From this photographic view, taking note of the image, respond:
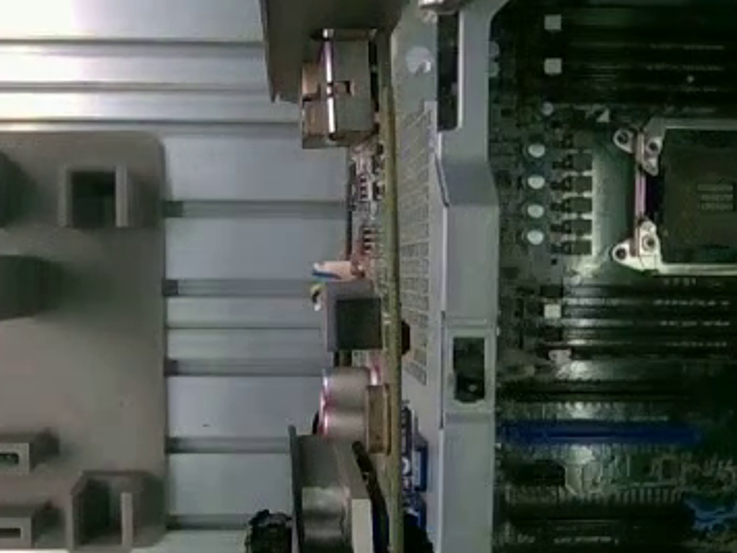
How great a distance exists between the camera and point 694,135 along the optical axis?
409 mm

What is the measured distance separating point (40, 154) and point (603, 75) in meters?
0.28

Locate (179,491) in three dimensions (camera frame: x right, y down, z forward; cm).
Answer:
(-9.6, 10.9, 40.2)

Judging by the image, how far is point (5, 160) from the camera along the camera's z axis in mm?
385

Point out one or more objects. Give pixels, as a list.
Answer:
- gpu (369, 317)

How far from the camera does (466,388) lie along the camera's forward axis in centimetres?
24.7

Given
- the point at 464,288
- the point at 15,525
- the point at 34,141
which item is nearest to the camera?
the point at 464,288

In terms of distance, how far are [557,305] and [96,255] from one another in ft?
0.73

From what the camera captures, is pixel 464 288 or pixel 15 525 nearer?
pixel 464 288

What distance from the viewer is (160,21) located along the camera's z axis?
0.40 metres

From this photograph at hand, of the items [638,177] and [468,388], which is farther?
[638,177]

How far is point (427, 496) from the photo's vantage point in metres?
0.27

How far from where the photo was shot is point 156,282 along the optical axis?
1.300 ft

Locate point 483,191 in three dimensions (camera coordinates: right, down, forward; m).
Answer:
(0.034, -0.025, 0.251)

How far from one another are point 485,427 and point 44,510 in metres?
0.24

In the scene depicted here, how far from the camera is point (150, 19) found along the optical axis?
1.313 ft

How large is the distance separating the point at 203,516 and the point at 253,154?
0.604 ft

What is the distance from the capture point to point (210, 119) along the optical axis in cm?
40.4
